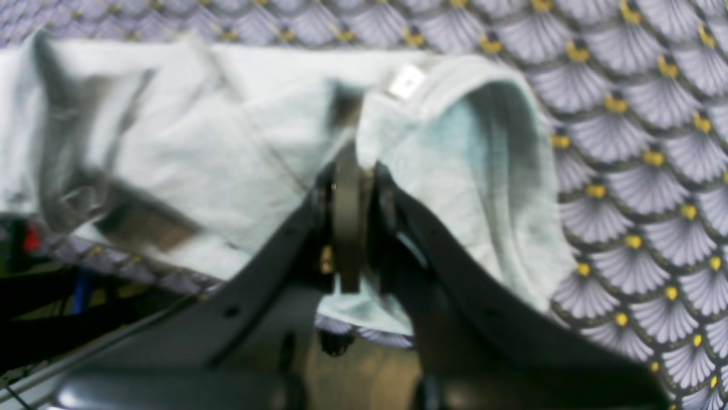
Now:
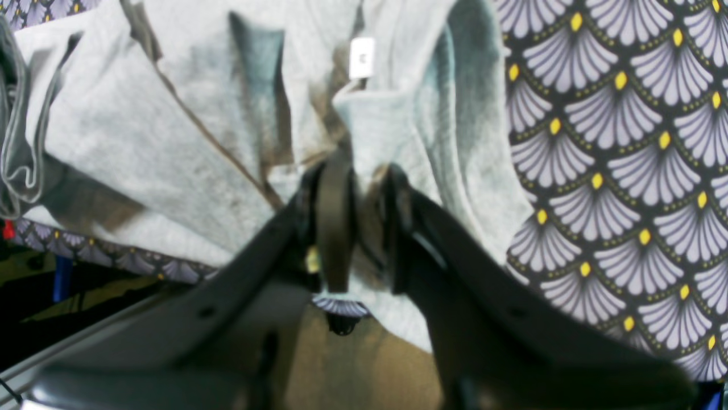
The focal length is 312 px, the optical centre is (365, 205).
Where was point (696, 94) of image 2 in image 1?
[718, 176]
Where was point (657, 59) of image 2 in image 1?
[689, 143]
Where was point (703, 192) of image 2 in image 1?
[718, 257]
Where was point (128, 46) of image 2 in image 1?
[216, 89]
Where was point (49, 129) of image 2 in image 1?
[124, 156]
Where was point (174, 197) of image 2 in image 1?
[245, 226]
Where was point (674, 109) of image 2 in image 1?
[700, 186]
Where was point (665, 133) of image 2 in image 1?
[693, 206]
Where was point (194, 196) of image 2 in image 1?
[267, 230]
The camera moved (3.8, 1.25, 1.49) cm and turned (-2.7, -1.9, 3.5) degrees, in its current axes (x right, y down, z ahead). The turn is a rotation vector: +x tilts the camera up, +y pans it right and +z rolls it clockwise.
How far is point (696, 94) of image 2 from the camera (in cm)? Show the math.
Same point in image 1: (718, 176)
Lens distortion: too large to triangulate
Depth ≈ 11.7 cm
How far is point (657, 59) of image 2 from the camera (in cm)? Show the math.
Same point in image 1: (689, 143)
Lens distortion: small
With the camera's turn undone = (689, 143) rotated by (2.7, 1.9, -3.5) degrees = (710, 104)
Parallax in x = 710 − 657 = 53 px
Pixels from centre = 710 − 365 = 345 px
Depth = (focal length × move right − pixels from centre × move ahead) ÷ parallax = (312 × 3.8 − 345 × 1.49) ÷ 53 = (1185.6 − 514.05) ÷ 53 = 671.55 ÷ 53 = 12.7 cm
